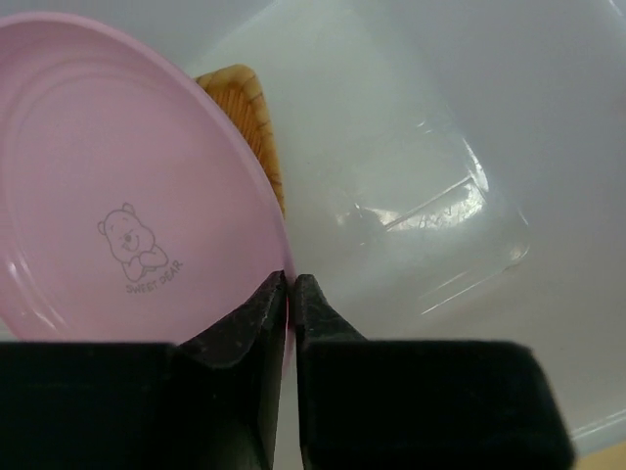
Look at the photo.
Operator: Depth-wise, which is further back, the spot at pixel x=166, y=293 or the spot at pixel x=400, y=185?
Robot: The spot at pixel x=400, y=185.
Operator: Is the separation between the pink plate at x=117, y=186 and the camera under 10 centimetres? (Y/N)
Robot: N.
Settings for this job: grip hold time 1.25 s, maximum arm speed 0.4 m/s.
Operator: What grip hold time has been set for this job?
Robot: The grip hold time is set to 1.25 s.
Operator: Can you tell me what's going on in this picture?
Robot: A dark gripper holds the rim of a pink plate with a cartoon bear on it, above a white container with a woven, basket-like tan item partly hidden behind the plate.
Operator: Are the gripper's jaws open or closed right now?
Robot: Closed on the rim
